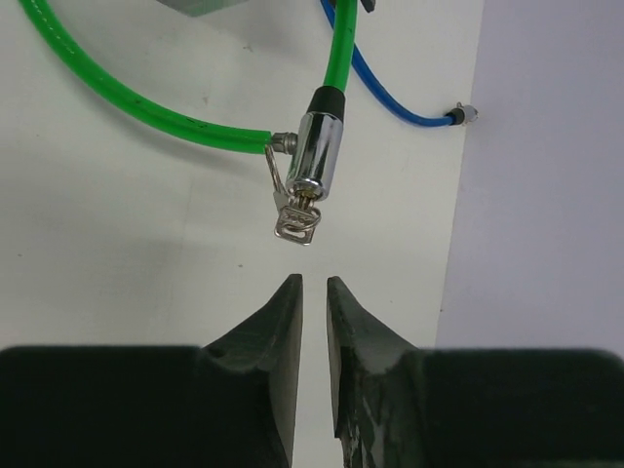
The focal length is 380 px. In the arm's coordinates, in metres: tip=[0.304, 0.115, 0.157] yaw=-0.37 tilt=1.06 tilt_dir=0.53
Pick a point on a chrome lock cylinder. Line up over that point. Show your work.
Chrome lock cylinder: pixel (317, 156)
Going straight down, the gripper lands at: (144, 249)
Error right in the picture ~ 0.028 m
Error up in the picture ~ 0.053 m
Picture right, in the arm's axes = (cos(yaw), sin(yaw)) = (cos(-0.37), sin(-0.37)) = (0.932, -0.362)
Picture up, in the arm's axes = (-sin(yaw), cos(yaw)) = (0.362, 0.932)
Move = error right * picture right + error up * picture up = 0.028 * (0.932, -0.362) + 0.053 * (0.362, 0.932) = (0.045, 0.039) m
Goal = tip + move = (0.304, 0.115) + (0.045, 0.039) = (0.349, 0.154) m
Length of the move = sqrt(0.045**2 + 0.039**2) = 0.060 m
Already lined up (within 0.02 m)? 0.060 >= 0.02, so no
